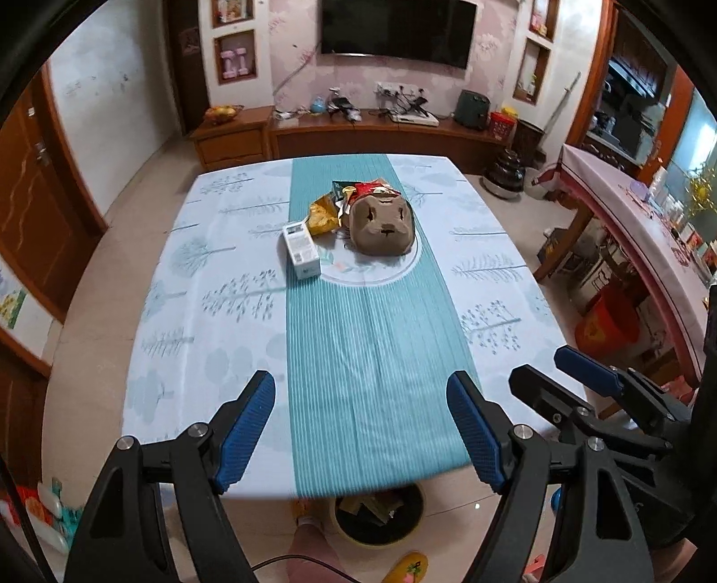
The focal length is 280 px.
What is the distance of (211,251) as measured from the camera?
405 mm

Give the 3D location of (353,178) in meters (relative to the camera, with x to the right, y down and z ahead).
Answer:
(-0.010, -0.237, 0.544)

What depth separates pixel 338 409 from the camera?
0.277m

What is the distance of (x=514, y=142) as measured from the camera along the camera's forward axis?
5.595ft

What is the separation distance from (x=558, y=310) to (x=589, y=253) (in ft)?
1.285

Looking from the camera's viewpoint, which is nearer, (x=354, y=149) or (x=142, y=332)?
(x=142, y=332)

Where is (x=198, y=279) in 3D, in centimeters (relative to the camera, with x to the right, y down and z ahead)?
(-24.2, -2.0, 37.0)

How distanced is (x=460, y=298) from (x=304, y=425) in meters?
0.265

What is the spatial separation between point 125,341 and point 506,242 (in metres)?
1.500

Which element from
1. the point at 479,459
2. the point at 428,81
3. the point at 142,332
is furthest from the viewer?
the point at 428,81

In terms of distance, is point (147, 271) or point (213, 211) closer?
point (213, 211)

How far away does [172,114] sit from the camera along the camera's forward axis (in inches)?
86.01

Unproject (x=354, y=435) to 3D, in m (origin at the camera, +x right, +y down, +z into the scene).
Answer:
(-0.004, 0.150, 0.260)

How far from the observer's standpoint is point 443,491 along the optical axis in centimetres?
70.0

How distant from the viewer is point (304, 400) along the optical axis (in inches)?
11.02

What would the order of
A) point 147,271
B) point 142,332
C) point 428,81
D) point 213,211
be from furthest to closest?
1. point 428,81
2. point 147,271
3. point 213,211
4. point 142,332

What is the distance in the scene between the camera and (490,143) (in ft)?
5.500

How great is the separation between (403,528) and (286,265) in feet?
2.240

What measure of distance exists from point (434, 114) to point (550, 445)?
7.665ft

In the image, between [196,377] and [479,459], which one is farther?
[196,377]

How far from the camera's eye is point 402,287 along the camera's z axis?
37.9 centimetres

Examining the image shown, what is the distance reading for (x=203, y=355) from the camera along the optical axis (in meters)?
0.300

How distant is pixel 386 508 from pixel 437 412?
572 millimetres
